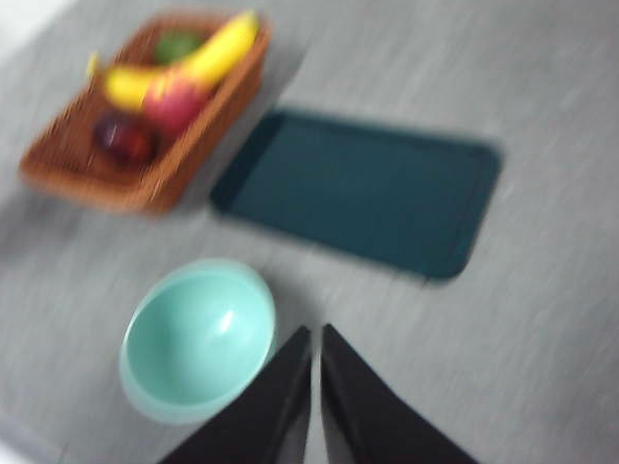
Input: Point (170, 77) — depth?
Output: 508 millimetres
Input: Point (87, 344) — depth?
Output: 444 millimetres
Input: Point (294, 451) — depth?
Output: 93 millimetres
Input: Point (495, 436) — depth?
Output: 325 millimetres
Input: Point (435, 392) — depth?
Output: 349 millimetres
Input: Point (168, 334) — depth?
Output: 402 millimetres
